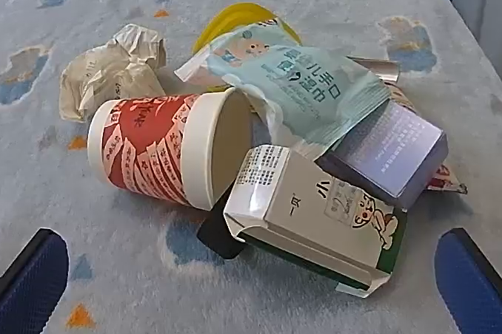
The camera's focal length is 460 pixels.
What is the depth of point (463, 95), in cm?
33.1
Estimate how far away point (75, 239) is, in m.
0.248
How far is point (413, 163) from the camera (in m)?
0.218
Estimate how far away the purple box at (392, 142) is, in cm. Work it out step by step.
Physical size: about 4.9 cm
Endpoints: (362, 189), (413, 111)
Size in the image = sqrt((413 - 362)^2 + (189 - 111)^2) = 93 px
Depth = focal length * physical size / size in the image = 460 * 4.9 / 93 = 24.2 cm
